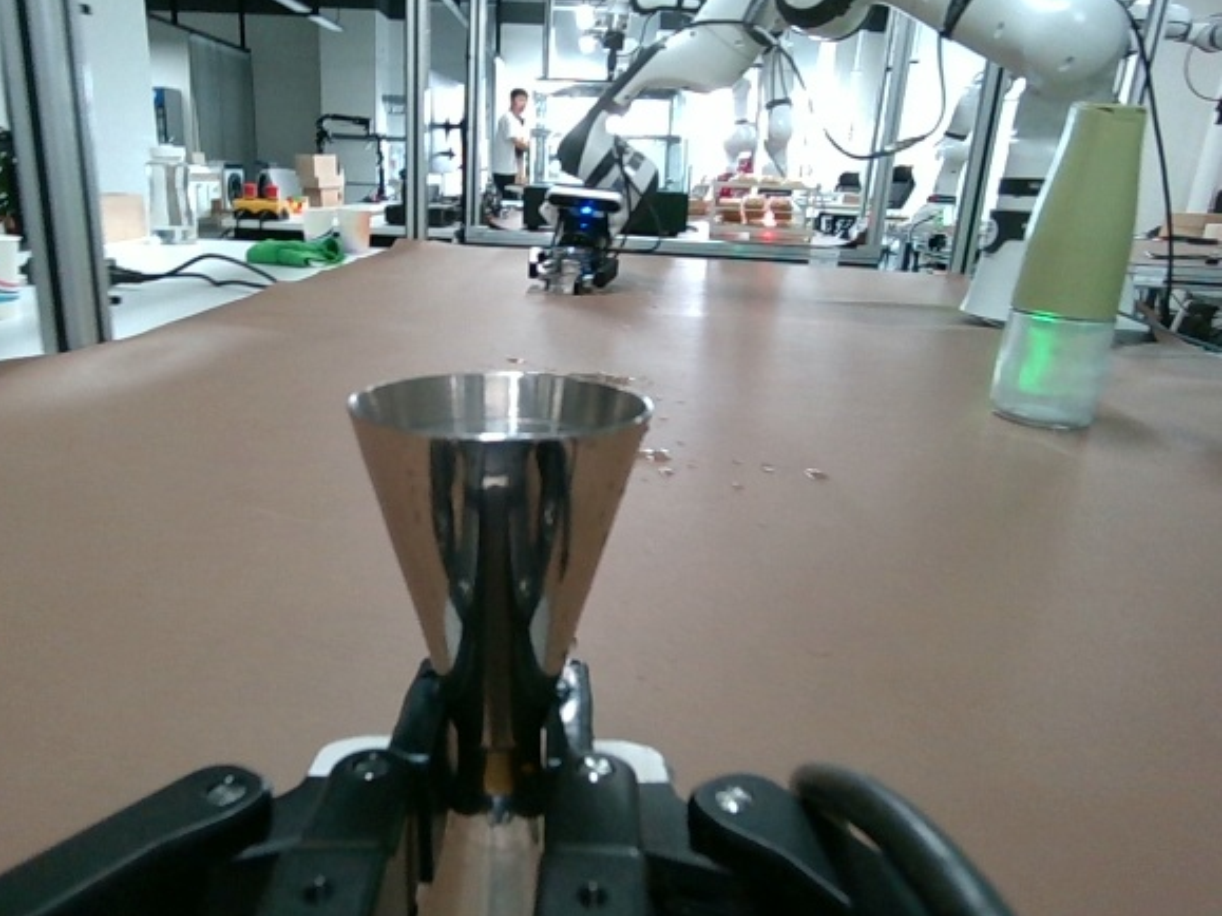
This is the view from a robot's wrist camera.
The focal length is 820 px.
Q1. Listing the jigger and the tall pale-green bottle located at (1049, 374) by position from left to right, someone accidentally reversed the order. Which ended up first, the tall pale-green bottle located at (1049, 374) or the jigger?
A1. the tall pale-green bottle

Q2. From the camera's view, does putting your hand on the right side of the tall pale-green bottle located at (1049, 374) and pushing move the tall pale-green bottle located at (1049, 374) toward the jigger?
A2. yes

